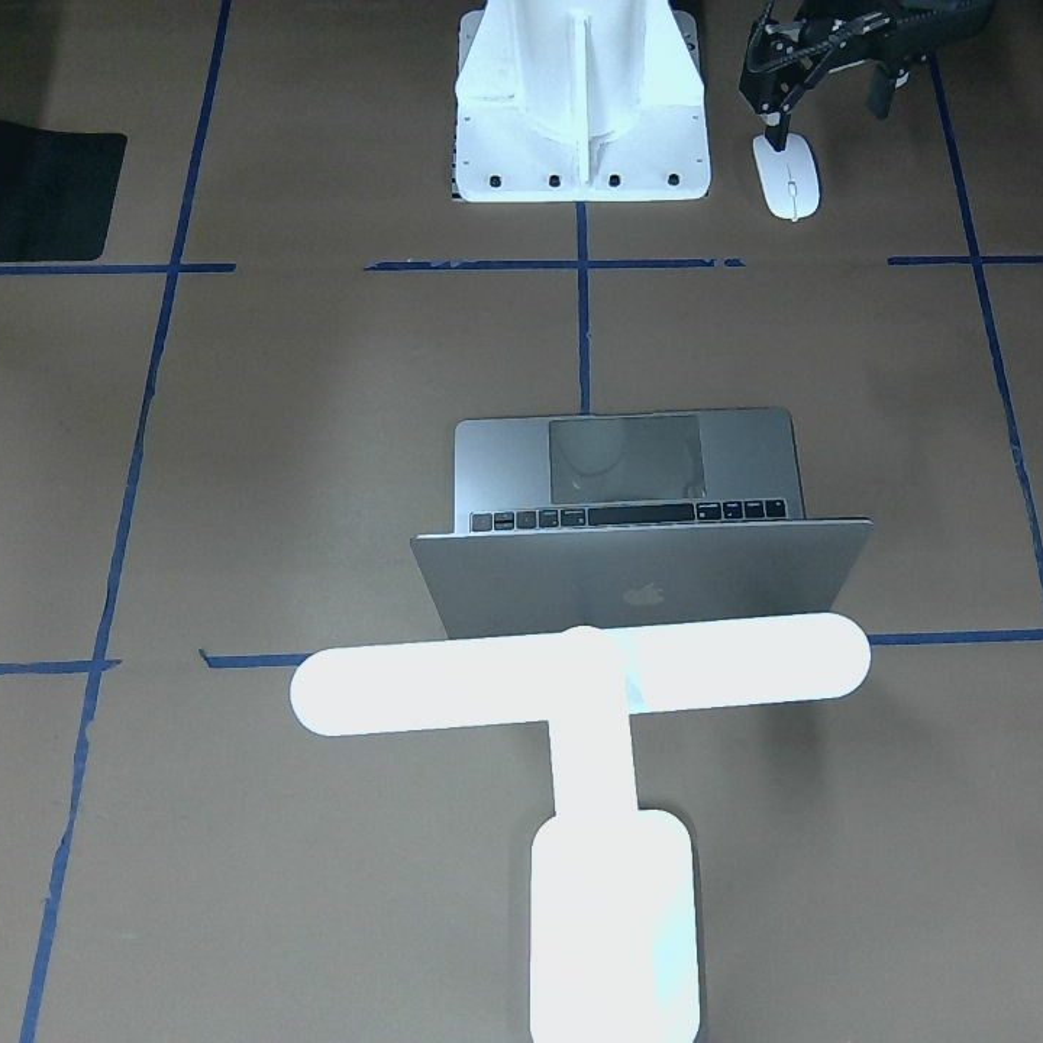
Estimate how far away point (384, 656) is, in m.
0.474
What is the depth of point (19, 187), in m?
1.003
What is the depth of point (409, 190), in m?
1.023
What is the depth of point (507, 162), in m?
1.026
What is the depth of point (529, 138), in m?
1.042
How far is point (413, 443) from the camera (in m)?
0.910
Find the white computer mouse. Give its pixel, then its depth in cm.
(790, 183), 101.5 cm
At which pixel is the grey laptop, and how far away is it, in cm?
(581, 517), 87.1 cm
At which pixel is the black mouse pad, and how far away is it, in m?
(25, 193), 1.002 m
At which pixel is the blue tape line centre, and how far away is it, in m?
(584, 326), 0.965 m
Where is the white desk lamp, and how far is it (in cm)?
(614, 932), 42.7 cm
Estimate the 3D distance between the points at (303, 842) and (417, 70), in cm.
81.1
